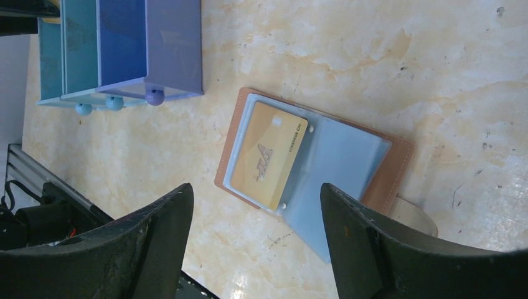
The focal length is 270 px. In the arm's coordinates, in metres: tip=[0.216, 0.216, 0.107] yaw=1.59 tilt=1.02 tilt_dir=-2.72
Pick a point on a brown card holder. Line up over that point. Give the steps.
Brown card holder: pixel (381, 189)
Where the gripper would land: (310, 180)
Error right in the image ≈ 0.051 m
Error up in the image ≈ -0.006 m
Image right, in the arm's axes = (cos(yaw), sin(yaw)) = (cos(1.59), sin(1.59)) = (-0.019, 1.000)
Image up, in the arm's axes = (-sin(yaw), cos(yaw)) = (-1.000, -0.019)
Move = error right * image right + error up * image up = 0.051 * (-0.019, 1.000) + (-0.006) * (-1.000, -0.019) = (0.005, 0.051) m
Goal = tip + move = (0.216, 0.216) + (0.005, 0.051) = (0.221, 0.267) m
Length of the move = sqrt(0.005^2 + 0.051^2) = 0.051 m
Lined up before moving (within 0.02 m)? 0.051 >= 0.02, so no
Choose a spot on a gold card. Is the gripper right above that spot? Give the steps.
Gold card: pixel (276, 130)
Where the gripper would land: (310, 180)
Error right in the image ≈ -0.033 m
Error up in the image ≈ 0.042 m
Image right, in the arm's axes = (cos(yaw), sin(yaw)) = (cos(1.59), sin(1.59)) = (-0.019, 1.000)
Image up, in the arm's axes = (-sin(yaw), cos(yaw)) = (-1.000, -0.019)
Move = error right * image right + error up * image up = -0.033 * (-0.019, 1.000) + 0.042 * (-1.000, -0.019) = (-0.041, -0.034) m
Goal = tip + move = (0.216, 0.216) + (-0.041, -0.034) = (0.175, 0.182) m
Length of the move = sqrt((-0.041)^2 + (-0.034)^2) = 0.053 m
Lined up (within 0.02 m)? 0.053 >= 0.02, so no
